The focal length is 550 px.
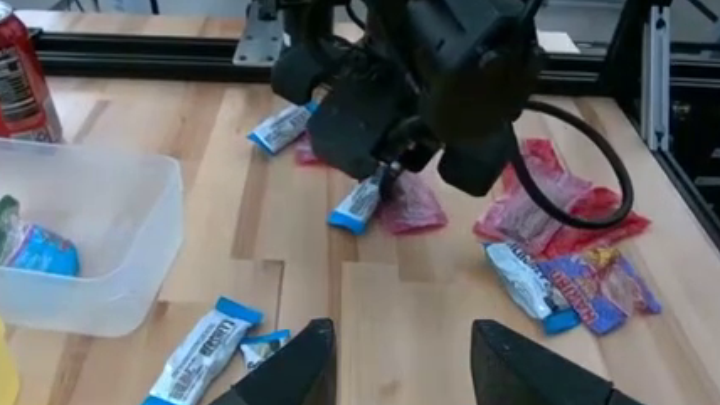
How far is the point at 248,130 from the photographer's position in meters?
0.557

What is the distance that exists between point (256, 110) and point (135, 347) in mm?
309

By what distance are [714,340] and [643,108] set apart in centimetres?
29.1

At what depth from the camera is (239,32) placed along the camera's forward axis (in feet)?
2.342

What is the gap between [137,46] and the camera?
2.161ft

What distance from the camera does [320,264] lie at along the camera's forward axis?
1.374ft

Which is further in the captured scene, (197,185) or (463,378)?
(197,185)

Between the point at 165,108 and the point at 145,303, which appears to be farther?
the point at 165,108

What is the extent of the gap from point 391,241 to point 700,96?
1.497 feet

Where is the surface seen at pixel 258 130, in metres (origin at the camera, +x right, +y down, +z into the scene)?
(-0.097, -0.068, 0.528)

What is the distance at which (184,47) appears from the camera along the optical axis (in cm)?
66.1

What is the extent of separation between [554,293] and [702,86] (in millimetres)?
414

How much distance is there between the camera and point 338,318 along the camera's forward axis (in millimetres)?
378

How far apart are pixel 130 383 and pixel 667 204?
469mm

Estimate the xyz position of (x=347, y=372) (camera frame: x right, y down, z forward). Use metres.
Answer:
(-0.008, 0.110, 0.345)

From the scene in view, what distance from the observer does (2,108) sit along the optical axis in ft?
1.518

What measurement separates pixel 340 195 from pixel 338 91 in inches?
5.73

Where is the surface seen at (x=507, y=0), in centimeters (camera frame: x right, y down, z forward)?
(6.9, -9.4, 26.2)

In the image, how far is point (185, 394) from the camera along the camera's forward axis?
1.032ft

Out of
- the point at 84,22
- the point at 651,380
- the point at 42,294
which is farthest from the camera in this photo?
the point at 84,22

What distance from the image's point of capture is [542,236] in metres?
0.446

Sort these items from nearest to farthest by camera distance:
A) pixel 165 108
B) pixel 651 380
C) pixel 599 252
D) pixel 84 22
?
pixel 651 380, pixel 599 252, pixel 165 108, pixel 84 22

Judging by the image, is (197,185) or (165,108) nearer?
(197,185)
